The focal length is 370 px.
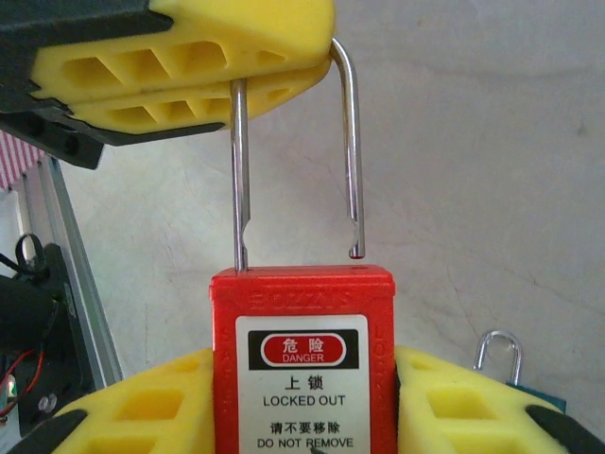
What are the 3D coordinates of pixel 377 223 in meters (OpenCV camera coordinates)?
(0.055, -0.003, 0.259)

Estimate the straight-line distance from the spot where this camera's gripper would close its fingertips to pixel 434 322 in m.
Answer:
0.144

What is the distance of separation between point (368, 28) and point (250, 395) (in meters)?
0.377

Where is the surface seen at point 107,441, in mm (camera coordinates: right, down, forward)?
(-30, 33, 58)

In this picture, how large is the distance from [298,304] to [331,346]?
1.1 centimetres

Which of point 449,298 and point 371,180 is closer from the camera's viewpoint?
point 449,298

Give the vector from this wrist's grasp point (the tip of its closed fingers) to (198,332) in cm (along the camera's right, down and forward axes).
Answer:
(-7.8, 4.4, 18.9)

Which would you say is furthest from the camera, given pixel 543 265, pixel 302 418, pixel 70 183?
pixel 70 183

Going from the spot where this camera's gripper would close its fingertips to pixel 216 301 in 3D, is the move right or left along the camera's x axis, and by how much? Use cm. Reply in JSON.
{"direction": "left", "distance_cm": 1.8}

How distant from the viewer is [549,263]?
0.661 ft

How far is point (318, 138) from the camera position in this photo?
1.058 ft

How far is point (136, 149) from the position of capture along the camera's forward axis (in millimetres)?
448

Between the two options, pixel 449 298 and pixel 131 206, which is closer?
pixel 449 298

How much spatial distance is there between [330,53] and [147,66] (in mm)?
41

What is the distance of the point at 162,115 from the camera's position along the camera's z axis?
3.75 inches

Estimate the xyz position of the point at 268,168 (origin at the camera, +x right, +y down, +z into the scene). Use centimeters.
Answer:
(-2.6, -5.3, 33.2)

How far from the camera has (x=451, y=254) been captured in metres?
0.227

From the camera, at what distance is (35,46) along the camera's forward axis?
64mm

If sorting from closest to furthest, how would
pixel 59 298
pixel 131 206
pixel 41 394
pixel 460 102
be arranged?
pixel 460 102 < pixel 41 394 < pixel 59 298 < pixel 131 206

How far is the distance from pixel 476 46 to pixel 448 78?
36 millimetres

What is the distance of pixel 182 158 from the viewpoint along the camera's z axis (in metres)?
0.397

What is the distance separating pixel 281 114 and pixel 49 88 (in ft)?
0.971

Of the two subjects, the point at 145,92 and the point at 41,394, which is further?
the point at 41,394

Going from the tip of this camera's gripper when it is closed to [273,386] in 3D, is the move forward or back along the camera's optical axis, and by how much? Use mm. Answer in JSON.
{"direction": "back", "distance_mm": 18}

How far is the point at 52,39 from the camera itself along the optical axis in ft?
0.207

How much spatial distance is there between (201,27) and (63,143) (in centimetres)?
7.6

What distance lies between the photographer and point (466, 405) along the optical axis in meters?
0.070
